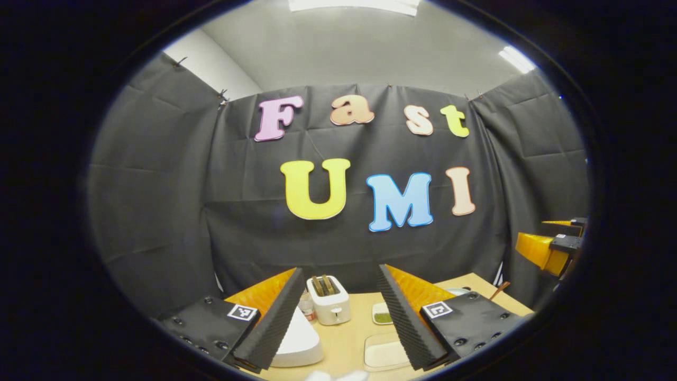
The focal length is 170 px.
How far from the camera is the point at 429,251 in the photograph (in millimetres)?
830

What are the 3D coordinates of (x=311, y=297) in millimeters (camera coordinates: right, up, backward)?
(-106, -462, -535)

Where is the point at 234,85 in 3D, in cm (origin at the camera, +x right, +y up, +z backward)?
(-145.1, 169.1, -154.3)

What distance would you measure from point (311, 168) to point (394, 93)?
849mm

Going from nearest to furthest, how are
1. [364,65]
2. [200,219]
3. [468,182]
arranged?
1. [200,219]
2. [468,182]
3. [364,65]

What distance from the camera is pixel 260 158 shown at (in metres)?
0.882

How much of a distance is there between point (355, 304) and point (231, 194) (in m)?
0.958

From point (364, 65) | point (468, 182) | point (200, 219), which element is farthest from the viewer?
point (364, 65)

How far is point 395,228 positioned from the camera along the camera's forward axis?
85.2 cm

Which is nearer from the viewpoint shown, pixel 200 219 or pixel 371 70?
pixel 200 219

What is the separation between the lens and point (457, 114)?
2.969 ft

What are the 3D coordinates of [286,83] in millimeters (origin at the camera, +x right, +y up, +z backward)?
(-876, 2099, -2178)

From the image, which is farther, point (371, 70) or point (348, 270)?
point (371, 70)

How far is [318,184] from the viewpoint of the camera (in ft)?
2.897

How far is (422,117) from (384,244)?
37.22 inches

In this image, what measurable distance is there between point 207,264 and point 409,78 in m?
3.280

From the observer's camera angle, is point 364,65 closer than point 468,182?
No

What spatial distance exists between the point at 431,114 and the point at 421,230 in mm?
886

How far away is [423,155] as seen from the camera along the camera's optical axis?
2.923ft

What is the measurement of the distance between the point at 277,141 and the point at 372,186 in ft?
2.004

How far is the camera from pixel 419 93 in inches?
37.52

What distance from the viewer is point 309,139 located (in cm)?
90.6

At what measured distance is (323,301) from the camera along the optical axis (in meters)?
0.507
